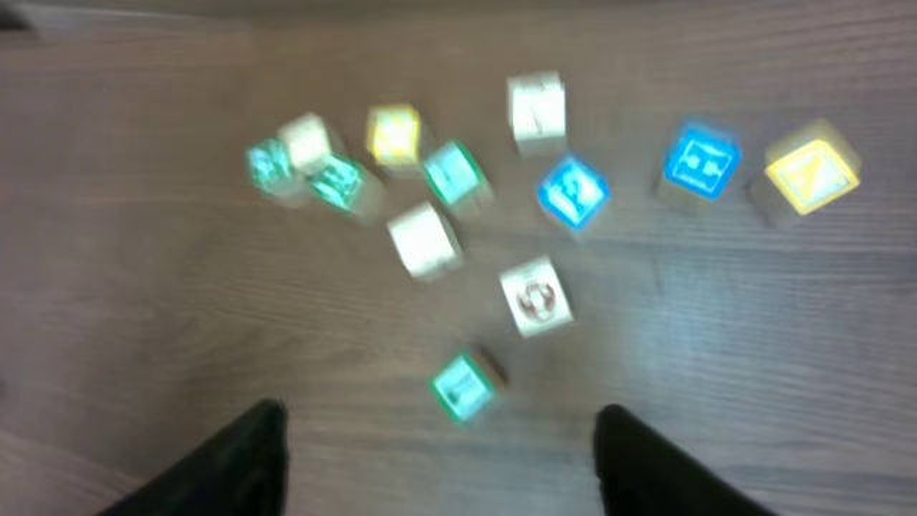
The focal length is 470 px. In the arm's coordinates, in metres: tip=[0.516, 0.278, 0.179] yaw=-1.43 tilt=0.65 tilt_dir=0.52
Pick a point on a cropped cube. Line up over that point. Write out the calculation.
Cropped cube: at (533, 291)
Spot straight below the gripper: (542, 367)
Offset right in the image ≈ 0.000 m
Offset up in the image ≈ 0.042 m
Image right, in the arm's axes = (cos(yaw), sin(yaw)) = (cos(-1.43), sin(-1.43)) = (0.140, -0.990)
Image up, in the arm's axes = (-sin(yaw), cos(yaw)) = (0.990, 0.140)
Move = offset right × image right + offset up × image up = 0.000 × (0.140, -0.990) + 0.042 × (0.990, 0.140) = (0.042, 0.006) m
New position = tip + move = (0.516, 0.278) + (0.042, 0.006) = (0.558, 0.284) m
Distance to move = √(0.042² + 0.006²) = 0.042 m
Already lined up (within 0.02 m)? 0.042 ≥ 0.02, so no
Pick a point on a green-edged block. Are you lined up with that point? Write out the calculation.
Green-edged block: at (463, 389)
Spot straight below the gripper: (542, 367)
Offset right in the image ≈ -0.040 m
Offset up in the image ≈ -0.011 m
Image right, in the arm's axes = (cos(yaw), sin(yaw)) = (cos(-1.43), sin(-1.43)) = (0.140, -0.990)
Image up, in the arm's axes = (-sin(yaw), cos(yaw)) = (0.990, 0.140)
Move = offset right × image right + offset up × image up = -0.040 × (0.140, -0.990) + (-0.011) × (0.990, 0.140) = (-0.016, 0.038) m
New position = tip + move = (0.516, 0.278) + (-0.016, 0.038) = (0.500, 0.316) m
Distance to move = √((-0.016)² + 0.038²) = 0.041 m
Lined up (within 0.02 m)? 0.041 ≥ 0.02, so no
